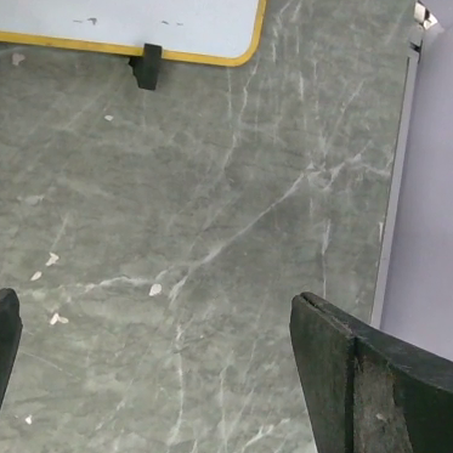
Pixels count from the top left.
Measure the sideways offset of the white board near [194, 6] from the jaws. 18 mm right
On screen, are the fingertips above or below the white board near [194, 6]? Below
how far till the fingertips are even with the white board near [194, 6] About 272 mm
